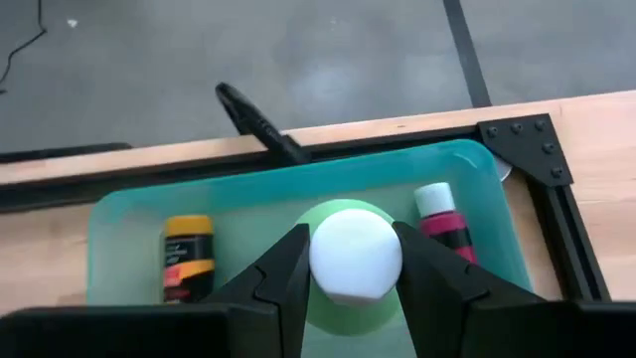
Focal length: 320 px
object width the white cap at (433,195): 2.5 cm
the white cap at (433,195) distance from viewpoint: 23.4 cm
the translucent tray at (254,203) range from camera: 26.3 cm
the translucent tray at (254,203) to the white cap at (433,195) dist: 14.0 cm
